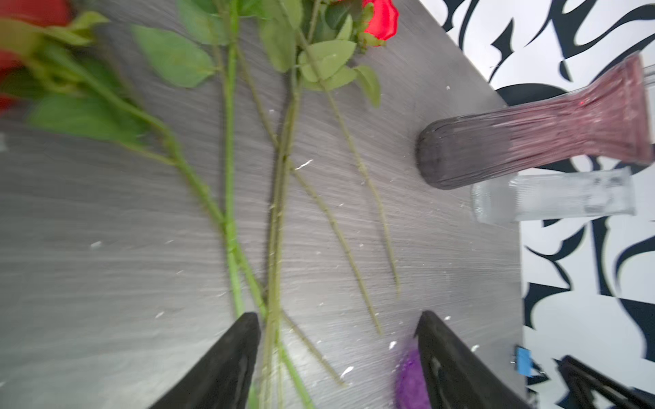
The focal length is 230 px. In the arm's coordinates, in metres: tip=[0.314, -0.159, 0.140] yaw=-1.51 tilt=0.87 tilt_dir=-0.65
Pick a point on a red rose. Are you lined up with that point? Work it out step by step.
Red rose: pixel (383, 26)
Where the gripper would land, going straight down: (244, 280)
Offset right in the image ≈ 0.119 m
Offset up in the image ≈ 0.250 m
Image right, in the arm's axes = (cos(yaw), sin(yaw)) = (cos(-1.51), sin(-1.51)) = (0.061, -0.998)
Image up, in the arm's axes = (-sin(yaw), cos(yaw)) = (0.998, 0.061)
Move = offset right · image right + offset up · image up = 0.119 · (0.061, -0.998) + 0.250 · (0.998, 0.061) = (0.257, -0.104) m
Target = tip + move = (0.314, -0.159) + (0.257, -0.104) = (0.571, -0.263) m
Length of the move = √(0.257² + (-0.104)²) = 0.277 m
Lined up (within 0.02 m)? 0.277 ≥ 0.02, so no
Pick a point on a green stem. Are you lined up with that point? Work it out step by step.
Green stem: pixel (305, 185)
Where the gripper would land, going straight down: (244, 280)
Offset right in the image ≈ 0.056 m
Offset up in the image ≈ 0.082 m
Image right, in the arm's axes = (cos(yaw), sin(yaw)) = (cos(-1.51), sin(-1.51)) = (0.061, -0.998)
Image up, in the arm's axes = (-sin(yaw), cos(yaw)) = (0.998, 0.061)
Move = offset right · image right + offset up · image up = 0.056 · (0.061, -0.998) + 0.082 · (0.998, 0.061) = (0.085, -0.051) m
Target = tip + move = (0.314, -0.159) + (0.085, -0.051) = (0.399, -0.210) m
Length of the move = √(0.085² + (-0.051)²) = 0.099 m
Lined up (within 0.02 m)? 0.099 ≥ 0.02, so no
